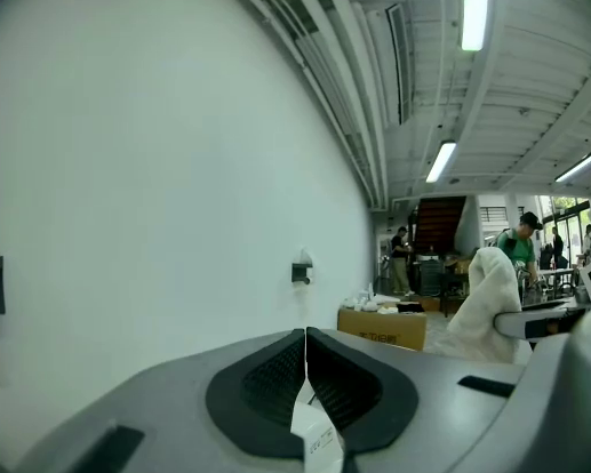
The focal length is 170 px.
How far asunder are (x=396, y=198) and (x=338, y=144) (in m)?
2.525

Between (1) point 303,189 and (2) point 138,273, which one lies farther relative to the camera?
(1) point 303,189

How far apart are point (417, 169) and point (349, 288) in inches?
105.18

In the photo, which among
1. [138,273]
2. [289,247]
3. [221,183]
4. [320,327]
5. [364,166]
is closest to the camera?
[138,273]

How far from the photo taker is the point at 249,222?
0.636 m

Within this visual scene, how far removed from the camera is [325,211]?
134.8 centimetres

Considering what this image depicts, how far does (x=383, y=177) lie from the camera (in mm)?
2625

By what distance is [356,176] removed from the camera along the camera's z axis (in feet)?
9.051

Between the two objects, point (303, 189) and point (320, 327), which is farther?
point (320, 327)

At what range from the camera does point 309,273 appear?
0.849m

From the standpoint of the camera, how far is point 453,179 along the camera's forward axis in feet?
7.934

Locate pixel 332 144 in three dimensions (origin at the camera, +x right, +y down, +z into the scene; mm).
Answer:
(371, -949, 1650)

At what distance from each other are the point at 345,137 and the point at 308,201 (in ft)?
4.622

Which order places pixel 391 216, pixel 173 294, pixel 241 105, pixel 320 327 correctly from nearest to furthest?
pixel 173 294
pixel 241 105
pixel 320 327
pixel 391 216

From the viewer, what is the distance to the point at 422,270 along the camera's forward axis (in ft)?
11.120

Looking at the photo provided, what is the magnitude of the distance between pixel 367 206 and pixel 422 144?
191.4cm

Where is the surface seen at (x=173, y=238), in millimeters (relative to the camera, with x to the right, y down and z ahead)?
(-308, 2, 386)

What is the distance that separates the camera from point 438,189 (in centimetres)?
317.9

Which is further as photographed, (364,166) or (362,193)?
(362,193)

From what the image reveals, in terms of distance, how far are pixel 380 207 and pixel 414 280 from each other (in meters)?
2.040

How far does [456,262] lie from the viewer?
9.558 ft

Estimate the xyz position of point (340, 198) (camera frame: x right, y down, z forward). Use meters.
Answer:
(0.462, -0.401, 1.753)

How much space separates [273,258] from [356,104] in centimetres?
153.9
